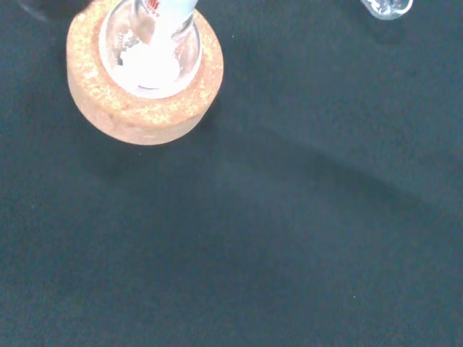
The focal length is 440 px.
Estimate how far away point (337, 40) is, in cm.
30.9
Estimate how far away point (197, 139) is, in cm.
25.2
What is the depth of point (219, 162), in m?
0.253
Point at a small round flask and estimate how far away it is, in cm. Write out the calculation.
Location: (150, 43)
Edge pixels: (99, 49), (201, 49)
Size in pixels = 201 - 99 = 102 px
True size: about 5.0 cm
Distance from the camera = focal length * true size / size in pixels = 440 * 5.0 / 102 = 21.6 cm
